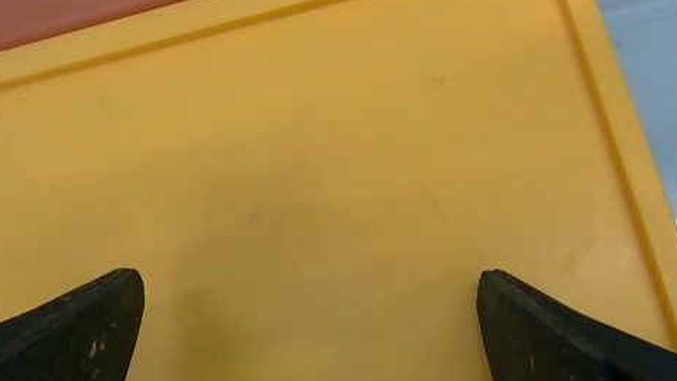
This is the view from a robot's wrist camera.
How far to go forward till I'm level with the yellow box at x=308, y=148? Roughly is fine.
About 46 mm.
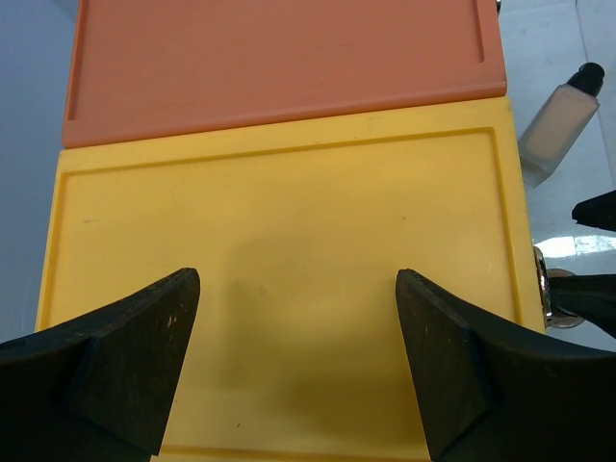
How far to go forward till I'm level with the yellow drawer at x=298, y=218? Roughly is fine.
About 35 mm.
